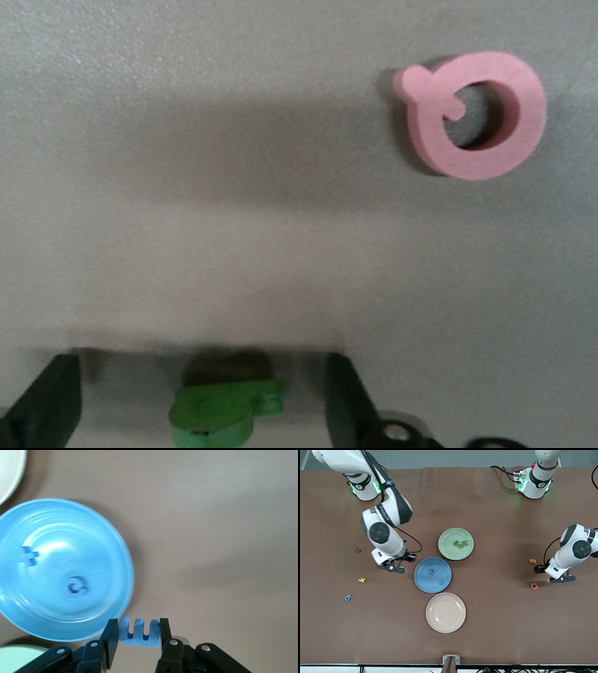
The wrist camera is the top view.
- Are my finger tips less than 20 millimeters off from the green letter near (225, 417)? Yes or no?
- No
